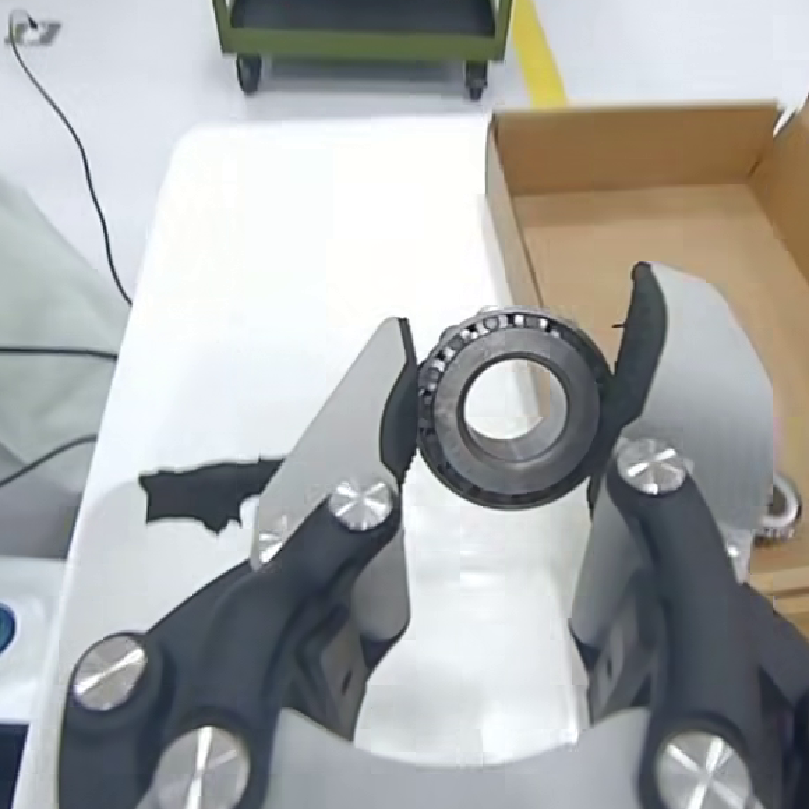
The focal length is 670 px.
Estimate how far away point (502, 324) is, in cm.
12.0
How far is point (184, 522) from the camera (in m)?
0.247
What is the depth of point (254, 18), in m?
1.436
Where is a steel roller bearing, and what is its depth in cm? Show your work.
Location: (533, 470)
Edge pixels: (510, 508), (517, 309)
Size in the image = √((517 − 510)² + (508 − 309)²) = 199 px
Real size ≈ 3.7 cm
Distance = focal length × real size ÷ size in the image = 670 × 3.7 ÷ 199 = 12.5 cm
